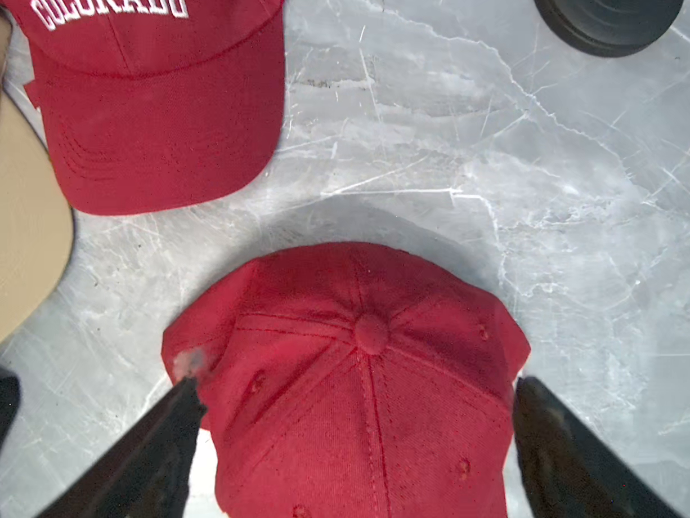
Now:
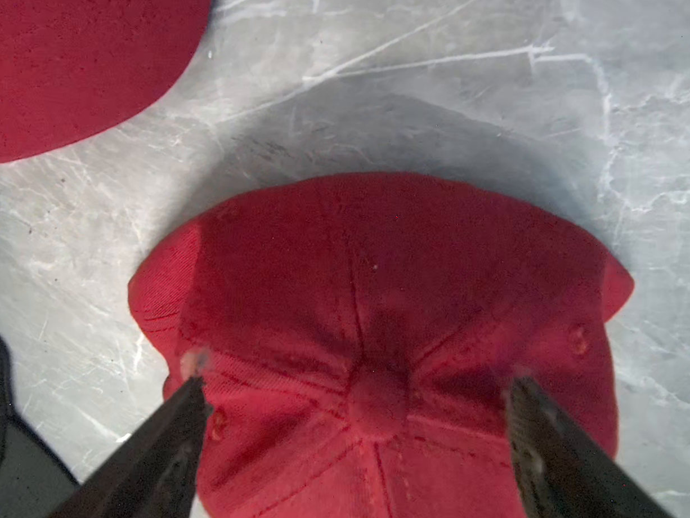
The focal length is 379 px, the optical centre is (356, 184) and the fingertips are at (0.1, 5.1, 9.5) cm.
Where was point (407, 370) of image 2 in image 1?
[388, 319]
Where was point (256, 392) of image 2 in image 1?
[296, 338]
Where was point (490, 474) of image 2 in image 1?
[434, 392]
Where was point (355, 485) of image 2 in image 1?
[356, 389]
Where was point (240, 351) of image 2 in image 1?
[287, 313]
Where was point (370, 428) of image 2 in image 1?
[368, 344]
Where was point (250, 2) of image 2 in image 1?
[296, 149]
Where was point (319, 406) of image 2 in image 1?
[337, 339]
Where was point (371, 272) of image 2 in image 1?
[367, 273]
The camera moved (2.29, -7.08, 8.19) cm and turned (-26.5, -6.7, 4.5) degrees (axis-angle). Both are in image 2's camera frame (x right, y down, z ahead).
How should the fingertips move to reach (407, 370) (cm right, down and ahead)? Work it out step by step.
Same point in image 1: (388, 319)
Lens distortion: small
Without the rotation = (388, 319) rotated by (26.5, 6.7, -4.5) degrees = (435, 134)
Parallax in y = 134 - 370 = -236 px
Pixels from centre = 134 - 184 = -50 px
Depth = (focal length × move down - pixels from centre × move ahead) / parallax = (379 × (-7.08) - (-50) × 8.19) / (-236) = (-2683.32 - (-409.5)) / (-236) = -2273.82 / (-236) = 9.6 cm
Right of the camera ≈ 1.3 cm
Down from the camera ≈ 4.4 cm
From the fingertips = (right, down, depth) - fingertips = (1.3, 4.4, 9.6) - (0.1, 5.1, 9.5) = (1.2, -0.7, 0.1) cm
Between the fingers? yes
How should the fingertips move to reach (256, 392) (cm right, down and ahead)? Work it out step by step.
Same point in image 1: (296, 338)
Lens distortion: small
Without the rotation = (296, 338) rotated by (26.5, 6.7, -4.5) degrees = (349, 156)
Parallax in y = 156 - 392 = -236 px
Pixels from centre = 156 - 184 = -28 px
Depth = (focal length × move down - pixels from centre × move ahead) / parallax = (379 × (-7.08) - (-28) × 8.19) / (-236) = (-2683.32 - (-229.32)) / (-236) = -2454 / (-236) = 10.4 cm
Right of the camera ≈ -2.7 cm
Down from the camera ≈ 5.3 cm
From the fingertips = (right, down, depth) - fingertips = (-2.7, 5.3, 10.4) - (0.1, 5.1, 9.5) = (-2.8, 0.2, 0.9) cm
Between the fingers? maybe
